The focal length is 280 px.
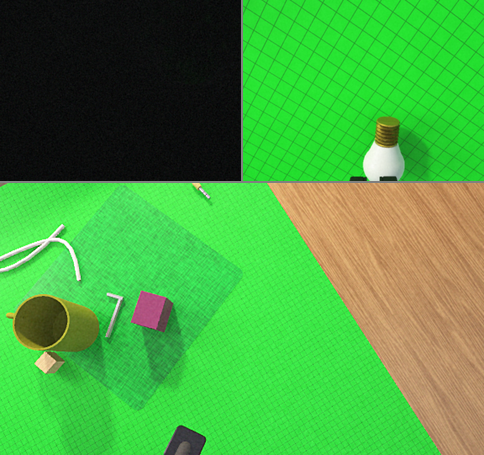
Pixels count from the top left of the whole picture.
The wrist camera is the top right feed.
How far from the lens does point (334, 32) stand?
19.0cm

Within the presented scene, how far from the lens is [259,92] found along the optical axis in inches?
8.14

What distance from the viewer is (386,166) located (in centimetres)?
18.6

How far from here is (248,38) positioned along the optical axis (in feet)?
0.640

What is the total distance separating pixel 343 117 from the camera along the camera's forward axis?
0.209 meters

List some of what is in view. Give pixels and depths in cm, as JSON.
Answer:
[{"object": "bulb", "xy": [384, 151], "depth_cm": 18.7}]
